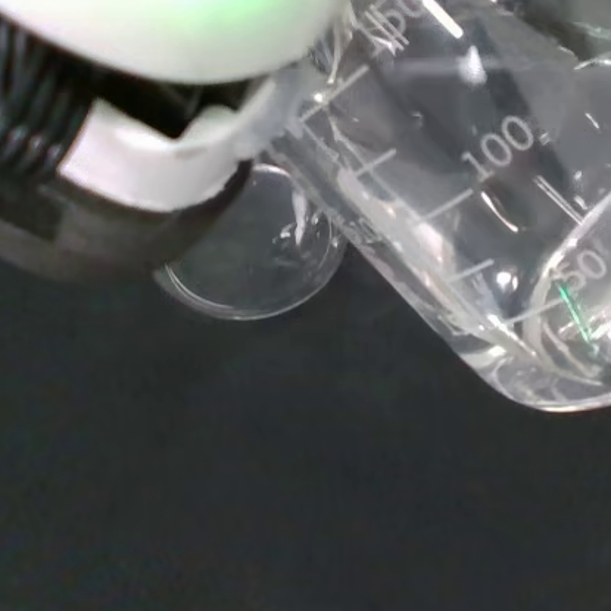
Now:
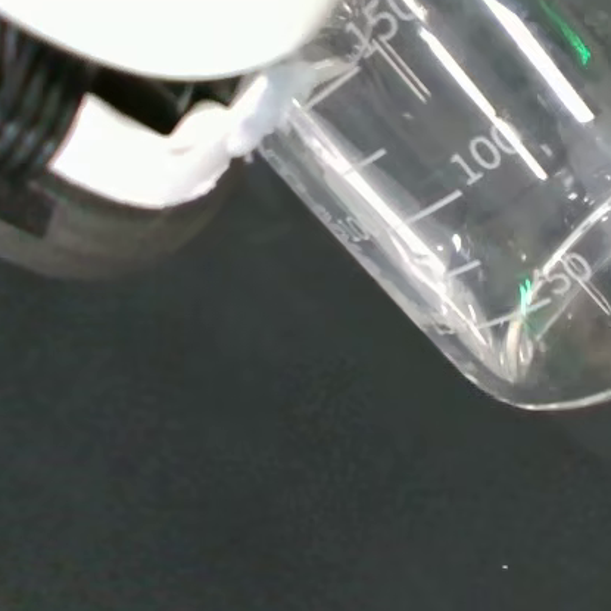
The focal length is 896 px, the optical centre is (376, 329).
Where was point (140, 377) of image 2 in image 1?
[262, 474]
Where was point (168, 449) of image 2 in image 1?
[294, 539]
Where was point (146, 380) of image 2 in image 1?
[267, 476]
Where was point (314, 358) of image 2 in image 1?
[426, 433]
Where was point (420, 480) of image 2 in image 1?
[560, 543]
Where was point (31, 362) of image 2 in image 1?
[165, 474]
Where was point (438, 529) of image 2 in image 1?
[589, 594]
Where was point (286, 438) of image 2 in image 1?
[408, 515]
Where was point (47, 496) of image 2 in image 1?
[188, 597]
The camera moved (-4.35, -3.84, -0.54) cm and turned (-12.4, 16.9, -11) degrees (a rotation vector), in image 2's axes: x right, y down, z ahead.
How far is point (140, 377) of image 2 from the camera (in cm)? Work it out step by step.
Match in image 1: (262, 474)
Lens distortion: small
Without the rotation = (262, 474) rotated by (12.4, -16.9, 11) degrees = (-32, 229)
Disparity in x = -32 - 140 = -172 px
Pixels from centre = -32 - 376 = -408 px
Depth = (focal length * move right - pixels from centre * move ahead) / disparity = (896 * (-4.35) - (-408) * (-0.54)) / (-172) = (-3897.6 - 220.32) / (-172) = -4117.92 / (-172) = 23.9 cm
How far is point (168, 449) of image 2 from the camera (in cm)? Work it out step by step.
Match in image 1: (294, 539)
Lens distortion: small
Without the rotation = (294, 539) rotated by (12.4, -16.9, 11) degrees = (-5, 303)
Disparity in x = -5 - 168 = -173 px
Pixels from centre = -5 - 376 = -381 px
Depth = (focal length * move right - pixels from centre * move ahead) / disparity = (896 * (-4.35) - (-381) * (-0.54)) / (-173) = (-3897.6 - 205.74) / (-173) = -4103.34 / (-173) = 23.7 cm
